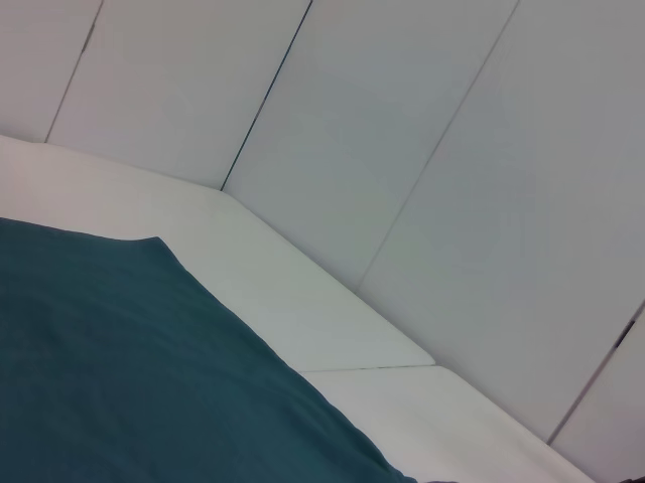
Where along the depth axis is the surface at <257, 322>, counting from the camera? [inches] Approximately 28.2 in
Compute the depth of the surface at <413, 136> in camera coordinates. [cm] Approximately 99.4 cm
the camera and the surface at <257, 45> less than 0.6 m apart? No
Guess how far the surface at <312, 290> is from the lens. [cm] Approximately 94.0 cm
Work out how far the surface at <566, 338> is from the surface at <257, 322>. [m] Approximately 0.423 m
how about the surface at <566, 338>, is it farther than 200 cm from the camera No
